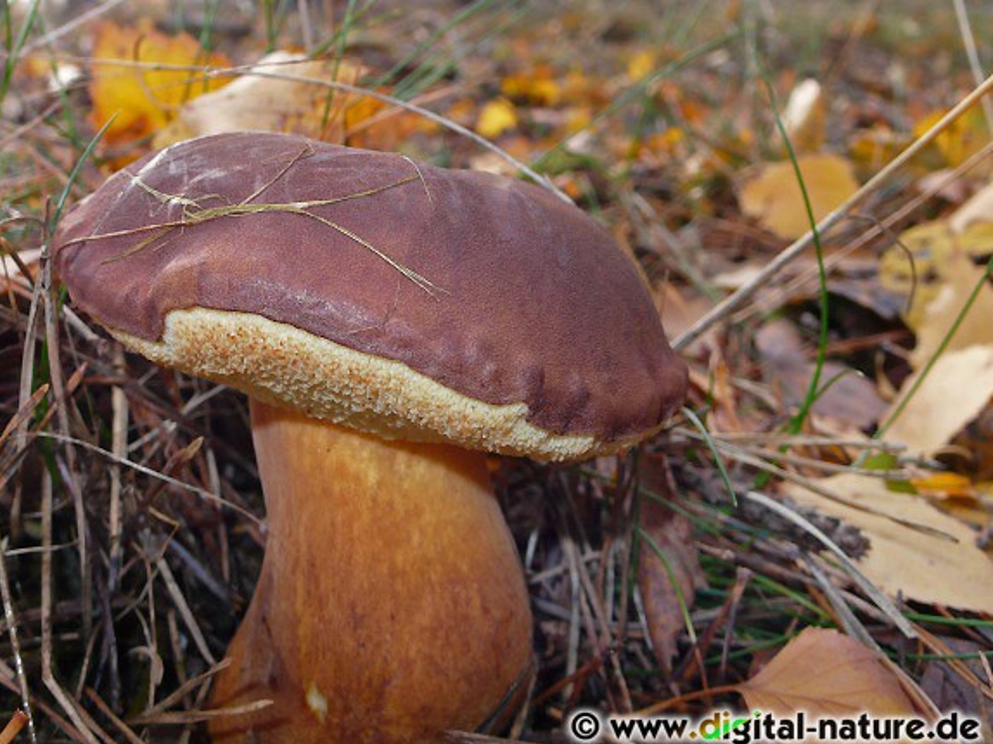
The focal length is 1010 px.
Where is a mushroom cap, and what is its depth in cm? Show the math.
Pixel: (377, 295)
Edge pixels: (61, 222), (684, 367)
Apparent size = √((684 − 61)² + (367 − 222)²) = 640 px
Physical size ≈ 9.1 cm
Depth = focal length × physical size / apparent size = 1010 × 9.1 / 640 = 14.4 cm
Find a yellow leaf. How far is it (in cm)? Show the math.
Pixel: (826, 680)
Edge pixels: (737, 686), (905, 691)
Apparent size = √((905 − 737)² + (691 − 686)²) = 168 px
Physical size ≈ 2.9 cm
Depth = focal length × physical size / apparent size = 1010 × 2.9 / 168 = 17.4 cm
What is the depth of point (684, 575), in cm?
20.8
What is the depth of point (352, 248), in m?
0.14
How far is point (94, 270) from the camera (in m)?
0.15
